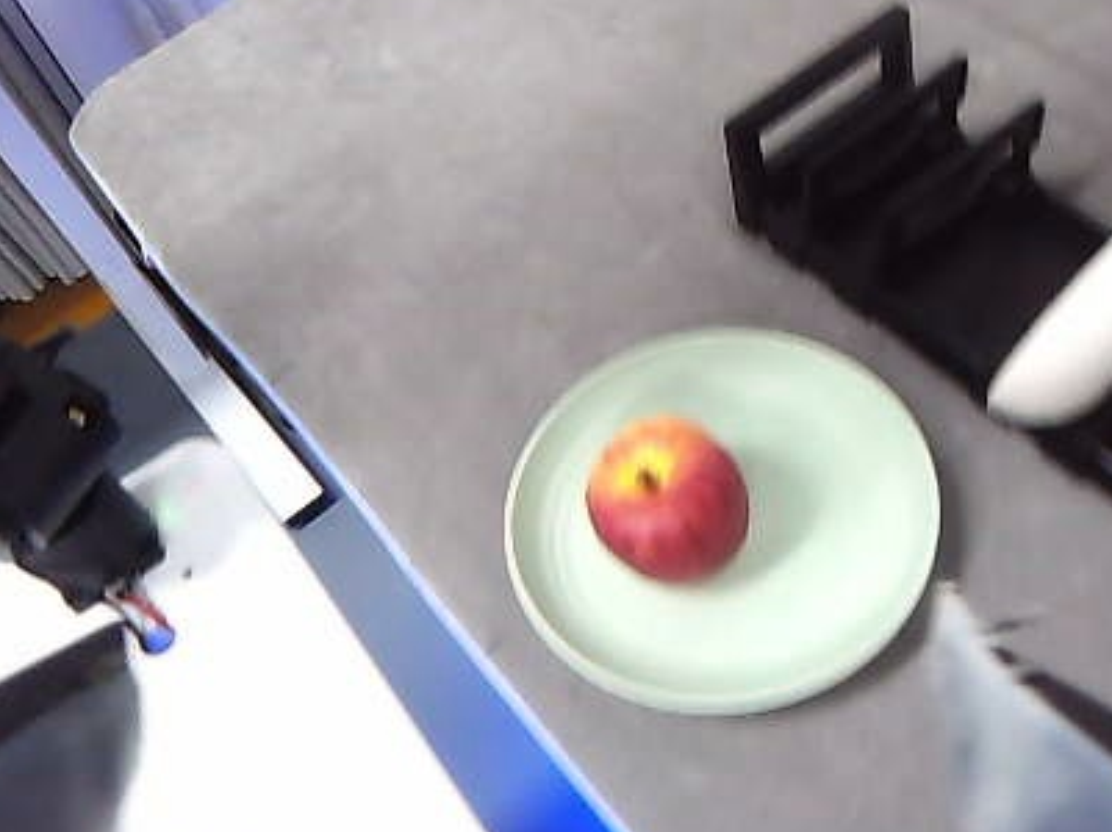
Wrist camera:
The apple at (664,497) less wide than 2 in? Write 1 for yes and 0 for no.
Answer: 0
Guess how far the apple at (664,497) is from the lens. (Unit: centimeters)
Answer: 54.0 cm
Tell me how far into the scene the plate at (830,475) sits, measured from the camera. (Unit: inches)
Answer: 23.5 in
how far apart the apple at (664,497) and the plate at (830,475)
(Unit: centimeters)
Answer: 10.2 cm
